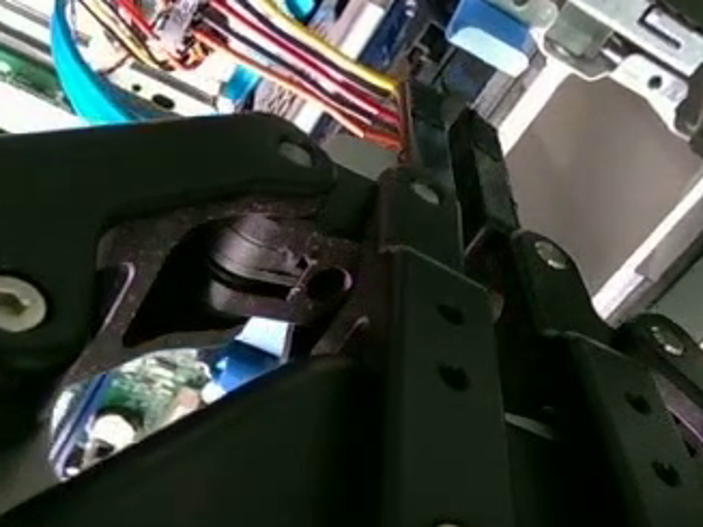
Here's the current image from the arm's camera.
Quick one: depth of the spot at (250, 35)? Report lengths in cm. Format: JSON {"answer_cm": 16.3}
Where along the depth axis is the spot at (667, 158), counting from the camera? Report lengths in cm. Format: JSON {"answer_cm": 21.2}
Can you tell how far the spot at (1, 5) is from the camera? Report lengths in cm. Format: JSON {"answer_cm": 31.1}
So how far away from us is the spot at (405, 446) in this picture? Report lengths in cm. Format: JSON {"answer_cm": 7.4}
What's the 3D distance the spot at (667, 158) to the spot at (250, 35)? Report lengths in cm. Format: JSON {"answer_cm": 11.2}
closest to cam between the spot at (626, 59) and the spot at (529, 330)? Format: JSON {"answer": "spot at (529, 330)"}
